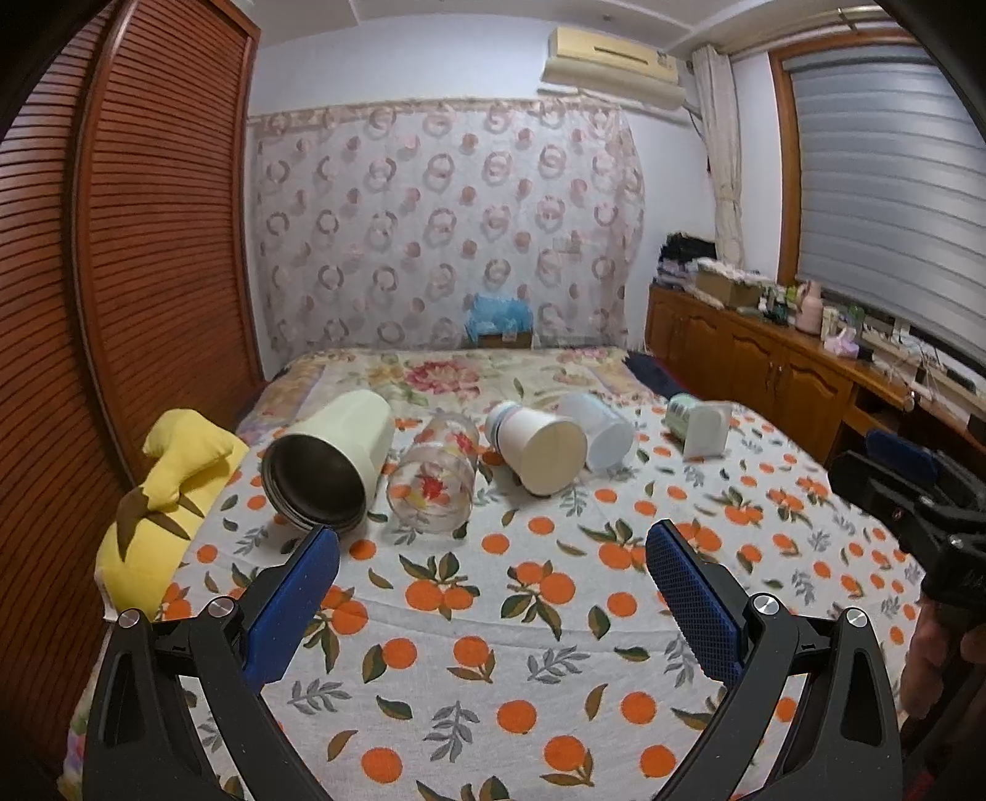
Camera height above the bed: 0.210 m
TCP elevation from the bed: 0.119 m
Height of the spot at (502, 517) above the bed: 0.000 m
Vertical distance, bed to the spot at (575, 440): 0.047 m
